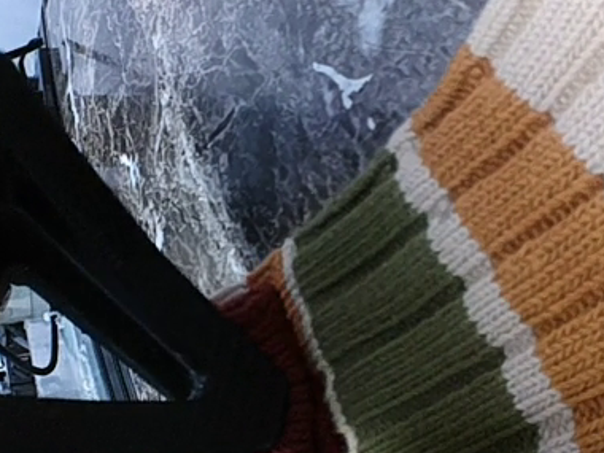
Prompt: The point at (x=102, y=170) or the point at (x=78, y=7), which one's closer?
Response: The point at (x=102, y=170).

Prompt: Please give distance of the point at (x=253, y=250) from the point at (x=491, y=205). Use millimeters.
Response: 73 mm.

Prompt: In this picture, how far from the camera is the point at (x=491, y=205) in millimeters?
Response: 61 mm.

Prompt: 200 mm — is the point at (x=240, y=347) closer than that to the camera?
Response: Yes.

